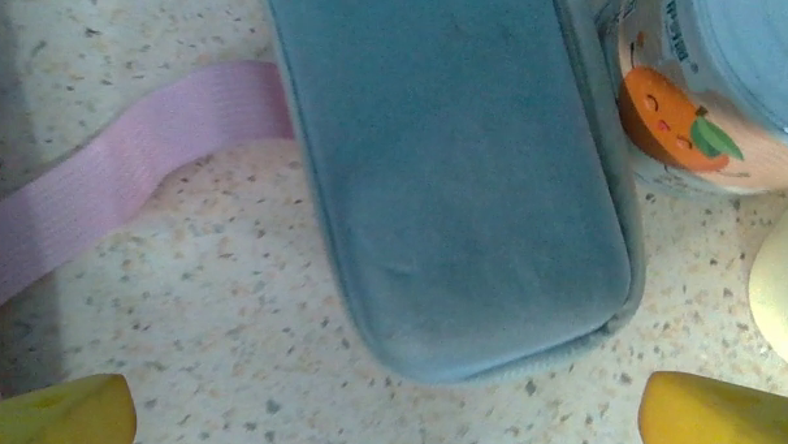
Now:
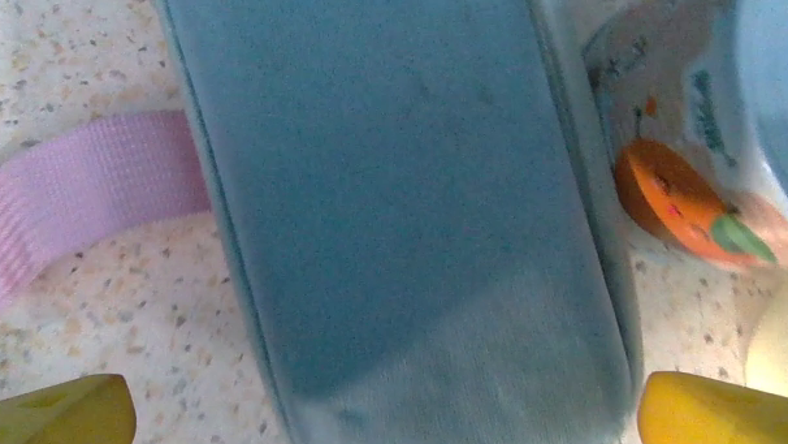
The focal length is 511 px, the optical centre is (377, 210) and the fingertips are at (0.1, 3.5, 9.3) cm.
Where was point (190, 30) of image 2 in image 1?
out of view
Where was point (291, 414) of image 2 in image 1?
[351, 278]
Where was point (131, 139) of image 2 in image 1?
[231, 81]
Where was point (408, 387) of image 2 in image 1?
[443, 252]
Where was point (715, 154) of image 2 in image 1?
[684, 64]
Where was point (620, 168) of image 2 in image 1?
[622, 97]
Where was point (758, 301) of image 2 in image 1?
[760, 230]
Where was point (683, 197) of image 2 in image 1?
[668, 111]
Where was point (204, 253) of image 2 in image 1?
[282, 179]
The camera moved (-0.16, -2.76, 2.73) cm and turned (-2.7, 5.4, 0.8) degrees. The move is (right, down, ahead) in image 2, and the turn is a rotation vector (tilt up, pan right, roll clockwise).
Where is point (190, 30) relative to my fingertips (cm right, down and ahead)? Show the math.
Match in image 1: out of view, so can't triangulate
Depth by eye ≈ 10.0 cm
Right of the camera = (x - centre x) · depth / focal length = (190 - 377) · 10.0 / 511 = -3.7 cm
Down from the camera = (y - centre y) · depth / focal length = (30 - 210) · 10.0 / 511 = -3.5 cm
From the fingertips = (right, down, depth) - fingertips = (-3.7, -3.5, 10.0) - (0.1, 3.5, 9.3) = (-3.8, -7.0, 0.7) cm
Would the fingertips close on that exact spot? no
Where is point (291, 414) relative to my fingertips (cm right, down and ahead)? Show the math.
Match in image 1: (351, 278)
Lens distortion: small
Corrected for the turn = (351, 278) rotated by (2.7, -5.4, -0.8) degrees = (303, 255)
Parallax in y = 255 - 414 = -159 px
Pixels from centre = 255 - 210 = 45 px
Depth = (focal length · move down - pixels from centre · move ahead) / parallax = (511 · (-2.76) - 45 · 2.73) / (-159) = (-1410.36 - 122.85) / (-159) = -1533.21 / (-159) = 9.6 cm
Right of the camera = (x - centre x) · depth / focal length = (291 - 377) · 9.6 / 511 = -1.6 cm
Down from the camera = (y - centre y) · depth / focal length = (414 - 210) · 9.6 / 511 = 3.8 cm
From the fingertips = (right, down, depth) - fingertips = (-1.6, 3.8, 9.6) - (0.1, 3.5, 9.3) = (-1.7, 0.3, 0.3) cm
Would the fingertips close on that exact spot? yes
